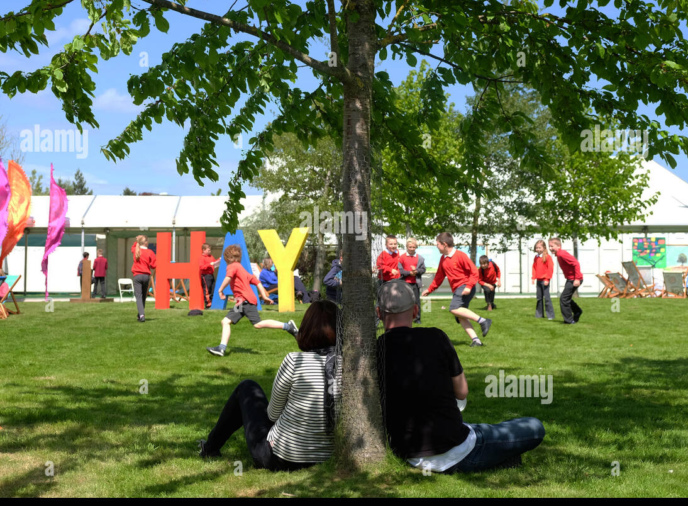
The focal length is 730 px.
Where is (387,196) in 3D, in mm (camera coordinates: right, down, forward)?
(439, -580, 7453)

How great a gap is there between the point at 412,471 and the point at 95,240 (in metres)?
29.2

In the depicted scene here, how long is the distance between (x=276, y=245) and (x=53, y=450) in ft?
47.5

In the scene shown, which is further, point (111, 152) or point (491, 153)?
point (491, 153)

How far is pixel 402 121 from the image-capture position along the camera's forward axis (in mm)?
6446

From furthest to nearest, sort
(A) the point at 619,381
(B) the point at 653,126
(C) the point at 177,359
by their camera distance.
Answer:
(C) the point at 177,359, (A) the point at 619,381, (B) the point at 653,126

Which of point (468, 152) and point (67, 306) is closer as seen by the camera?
point (468, 152)

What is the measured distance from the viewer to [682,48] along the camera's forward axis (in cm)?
537

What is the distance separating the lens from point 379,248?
528cm

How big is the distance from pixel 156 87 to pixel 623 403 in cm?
506

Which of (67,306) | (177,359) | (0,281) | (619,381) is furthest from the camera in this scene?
(67,306)

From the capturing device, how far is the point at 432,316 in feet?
57.2

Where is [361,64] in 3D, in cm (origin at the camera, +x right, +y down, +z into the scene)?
(11, -123, 478)

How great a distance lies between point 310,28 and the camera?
20.7 ft

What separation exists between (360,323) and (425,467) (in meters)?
0.96

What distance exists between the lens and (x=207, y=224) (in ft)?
94.4

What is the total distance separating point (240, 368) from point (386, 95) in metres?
4.23

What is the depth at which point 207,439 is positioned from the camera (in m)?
5.08

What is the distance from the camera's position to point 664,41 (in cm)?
537

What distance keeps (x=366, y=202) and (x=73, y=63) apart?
8.00 feet

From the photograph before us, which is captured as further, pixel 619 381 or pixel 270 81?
pixel 619 381

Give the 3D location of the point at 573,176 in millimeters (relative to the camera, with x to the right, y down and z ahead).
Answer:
(9387, -3121, 29969)

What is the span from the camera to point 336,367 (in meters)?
4.69
